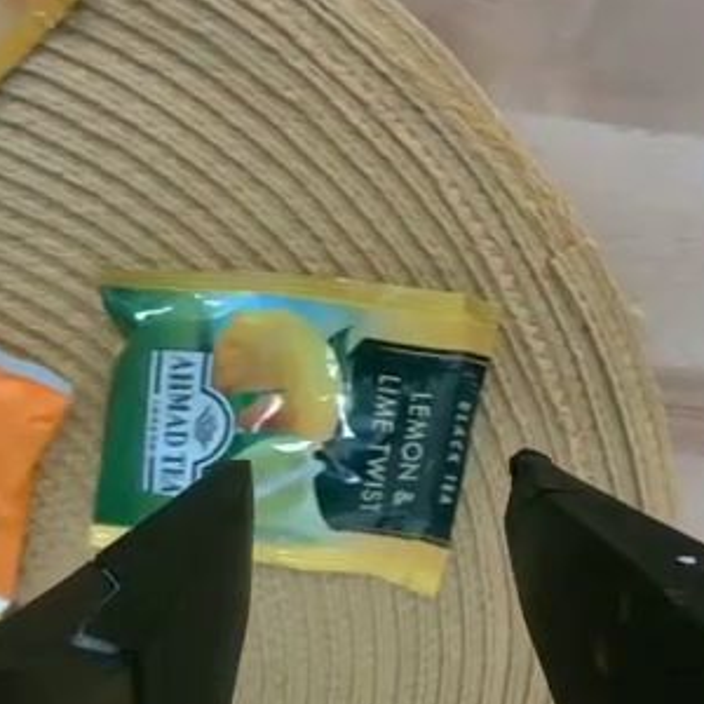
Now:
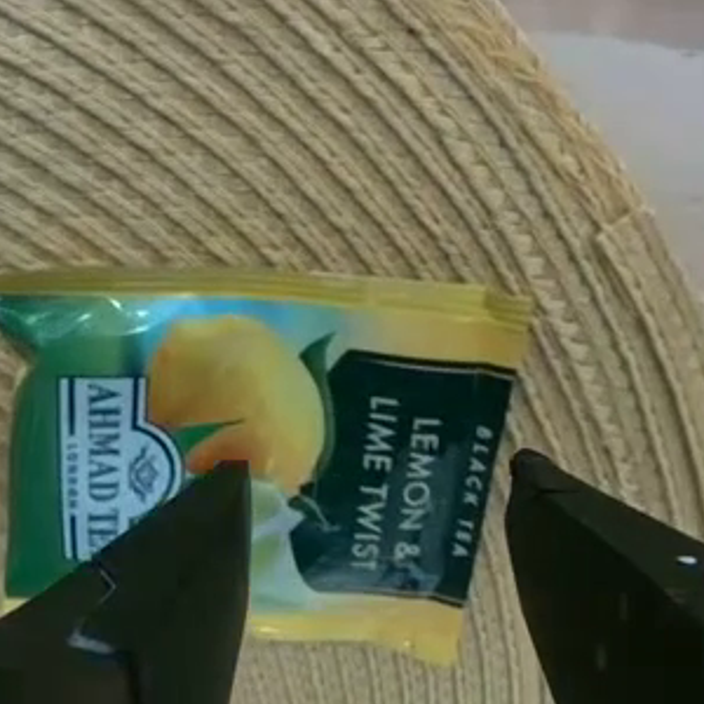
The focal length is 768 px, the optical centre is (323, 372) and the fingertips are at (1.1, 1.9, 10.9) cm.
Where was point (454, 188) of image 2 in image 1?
[445, 222]
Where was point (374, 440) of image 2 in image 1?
[381, 408]
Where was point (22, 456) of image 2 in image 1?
[117, 409]
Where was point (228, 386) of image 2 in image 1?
[273, 363]
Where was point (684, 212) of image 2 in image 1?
[617, 245]
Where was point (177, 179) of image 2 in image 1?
[243, 209]
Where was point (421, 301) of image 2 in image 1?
[419, 304]
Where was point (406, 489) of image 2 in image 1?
[405, 448]
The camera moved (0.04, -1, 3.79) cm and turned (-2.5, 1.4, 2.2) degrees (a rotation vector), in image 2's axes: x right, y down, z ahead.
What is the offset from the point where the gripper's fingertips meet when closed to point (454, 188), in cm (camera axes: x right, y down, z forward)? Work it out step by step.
Same point in image 1: (445, 222)
Lens distortion: small
Without the rotation = (445, 222) rotated by (2.5, -1.4, -2.2) degrees = (420, 183)
Shift in x = 420 - 454 = -34 px
Pixels from centre = 420 - 323 = 97 px
Depth = (focal length × move right - pixels from centre × move ahead) / shift = (768 × 0.04 - 97 × 3.79) / (-34) = (30.72 - 367.63) / (-34) = -336.91 / (-34) = 9.9 cm
Right of the camera = (x - centre x) × depth / focal length = (454 - 323) × 9.9 / 768 = 1.7 cm
Down from the camera = (y - centre y) × depth / focal length = (188 - 372) × 9.9 / 768 = -2.4 cm
Offset = (right, down, depth) - fingertips = (1.7, -2.4, 9.9) - (1.1, 1.9, 10.9) = (0.6, -4.3, -1.0) cm
Between the fingers? no
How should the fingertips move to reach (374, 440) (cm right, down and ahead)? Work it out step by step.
Same point in image 1: (381, 408)
Lens distortion: small
Without the rotation = (381, 408) rotated by (2.5, -1.4, -2.2) degrees = (363, 373)
Shift in y = 373 - 440 = -67 px
Pixels from centre = 373 - 372 = 1 px
Depth = (focal length × move down - pixels from centre × move ahead) / shift = (768 × (-1) - 1 × 3.79) / (-67) = (-768 - 3.79) / (-67) = -771.79 / (-67) = 11.5 cm
Right of the camera = (x - centre x) × depth / focal length = (374 - 323) × 11.5 / 768 = 0.8 cm
Down from the camera = (y - centre y) × depth / focal length = (440 - 372) × 11.5 / 768 = 1.0 cm
Offset = (right, down, depth) - fingertips = (0.8, 1.0, 11.5) - (1.1, 1.9, 10.9) = (-0.3, -0.9, 0.6) cm
Between the fingers? maybe
